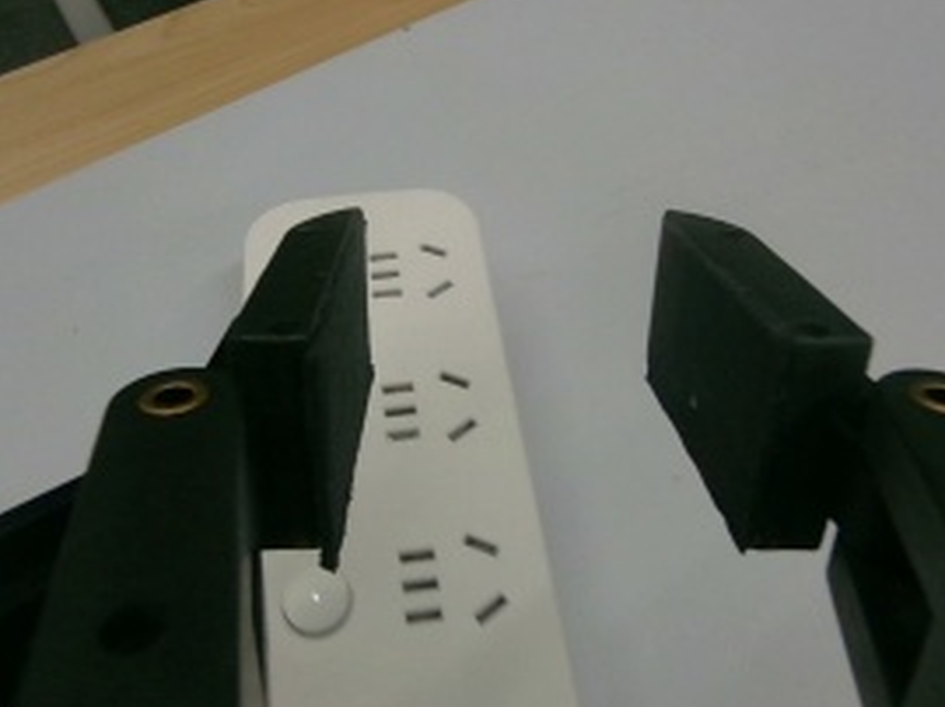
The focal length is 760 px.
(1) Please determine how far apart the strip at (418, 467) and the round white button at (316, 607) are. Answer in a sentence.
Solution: I'd say 3.9 cm.
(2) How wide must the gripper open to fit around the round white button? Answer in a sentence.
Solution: I'd estimate 1.5 cm.
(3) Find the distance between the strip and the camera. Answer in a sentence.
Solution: I'd say 18.3 cm.
